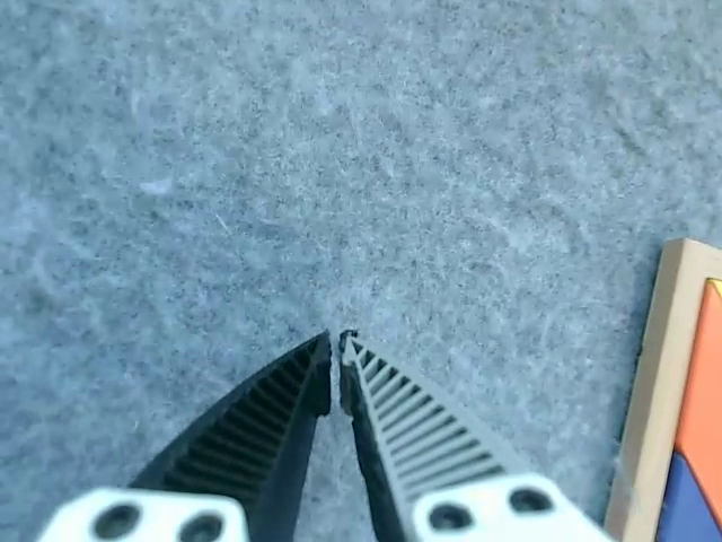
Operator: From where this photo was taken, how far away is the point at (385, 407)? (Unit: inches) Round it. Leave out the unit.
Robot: 4
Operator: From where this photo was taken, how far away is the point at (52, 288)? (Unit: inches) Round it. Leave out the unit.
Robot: 5
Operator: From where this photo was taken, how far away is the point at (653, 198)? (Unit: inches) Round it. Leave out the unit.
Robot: 7
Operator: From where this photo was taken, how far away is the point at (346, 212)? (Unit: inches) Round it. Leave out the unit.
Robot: 6
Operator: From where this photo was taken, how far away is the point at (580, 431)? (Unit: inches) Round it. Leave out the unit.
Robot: 7
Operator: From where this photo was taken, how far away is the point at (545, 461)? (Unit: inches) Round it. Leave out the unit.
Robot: 6
